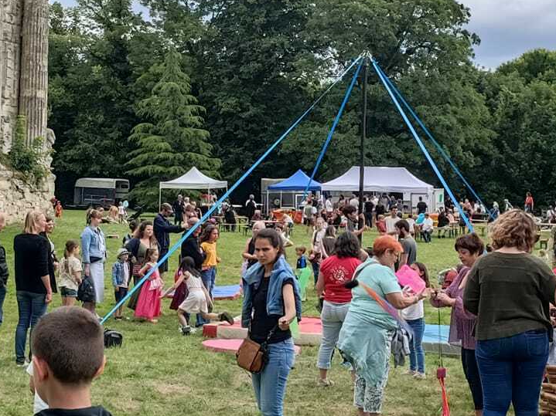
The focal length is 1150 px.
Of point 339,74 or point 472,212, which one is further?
point 339,74

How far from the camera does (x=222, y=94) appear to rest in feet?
174

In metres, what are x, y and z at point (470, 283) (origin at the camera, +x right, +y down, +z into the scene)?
(1.18, 0.46, 7.06)

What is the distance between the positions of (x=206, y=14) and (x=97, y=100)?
682cm

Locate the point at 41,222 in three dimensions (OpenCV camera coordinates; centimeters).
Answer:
(-232, 14, 1131)

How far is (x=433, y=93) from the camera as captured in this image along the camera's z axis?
49660 mm

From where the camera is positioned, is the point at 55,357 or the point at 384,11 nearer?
the point at 55,357

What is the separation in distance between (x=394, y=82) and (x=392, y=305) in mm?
41737

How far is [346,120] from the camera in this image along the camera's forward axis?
162ft

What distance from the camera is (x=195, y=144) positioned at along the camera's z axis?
50.2m

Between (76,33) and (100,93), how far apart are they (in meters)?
6.52

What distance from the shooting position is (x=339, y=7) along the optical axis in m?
49.8

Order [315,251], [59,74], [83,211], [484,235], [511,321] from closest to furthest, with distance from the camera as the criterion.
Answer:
[511,321]
[315,251]
[484,235]
[83,211]
[59,74]

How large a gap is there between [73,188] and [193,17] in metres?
10.4

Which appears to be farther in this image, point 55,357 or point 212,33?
point 212,33

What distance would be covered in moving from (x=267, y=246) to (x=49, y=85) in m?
51.5

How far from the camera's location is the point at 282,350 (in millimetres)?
7347

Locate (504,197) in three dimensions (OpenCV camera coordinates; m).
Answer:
(11.45, -0.52, 58.19)

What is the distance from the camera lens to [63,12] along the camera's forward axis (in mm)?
62950

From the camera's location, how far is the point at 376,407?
9.06 m

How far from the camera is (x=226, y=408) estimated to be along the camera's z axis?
10.1 metres

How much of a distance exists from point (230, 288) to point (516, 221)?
42.6ft

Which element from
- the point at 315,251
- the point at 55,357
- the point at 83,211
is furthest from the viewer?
the point at 83,211
